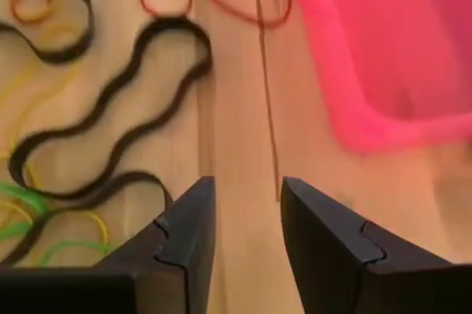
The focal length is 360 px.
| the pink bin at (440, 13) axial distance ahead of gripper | 16 cm. |
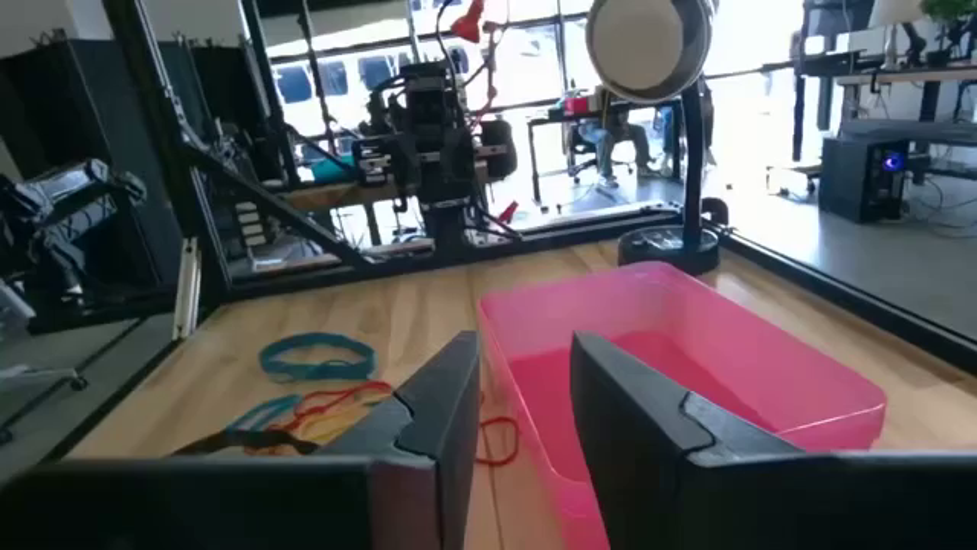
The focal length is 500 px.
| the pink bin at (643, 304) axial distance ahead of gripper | 35 cm. |
